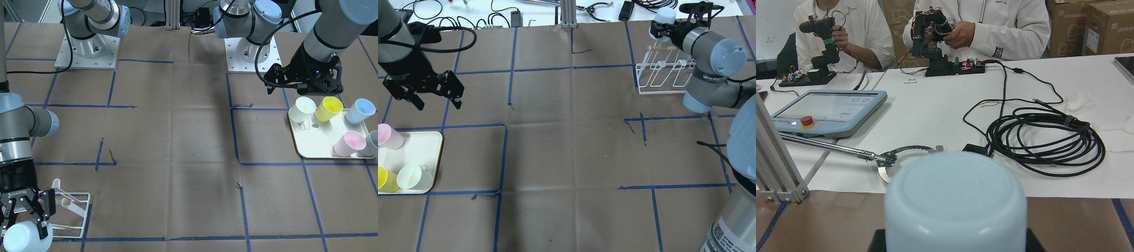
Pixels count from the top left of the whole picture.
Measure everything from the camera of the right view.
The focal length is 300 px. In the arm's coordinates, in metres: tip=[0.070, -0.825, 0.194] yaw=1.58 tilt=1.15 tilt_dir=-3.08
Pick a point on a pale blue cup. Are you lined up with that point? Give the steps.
Pale blue cup: at (955, 220)
Where the gripper would land if lowered vertically: (952, 243)
Error right in the image ≈ 0.005 m
Error up in the image ≈ -0.035 m, after correcting for the viewing angle (in raw pixels, the point is above the landing spot)
Image right, in the arm's axes = (cos(yaw), sin(yaw)) = (cos(1.58), sin(1.58)) = (-0.009, 1.000)
Image up, in the arm's axes = (-sin(yaw), cos(yaw)) = (-1.000, -0.009)
Move = error right × image right + error up × image up = 0.005 × (-0.009, 1.000) + (-0.035) × (-1.000, -0.009) = (0.035, 0.005) m
Target = tip + move = (0.070, -0.825) + (0.035, 0.005) = (0.105, -0.820) m
Distance to move = √(0.035² + 0.005²) = 0.035 m
Lined up (within 0.02 m)? 0.035 ≥ 0.02, so no
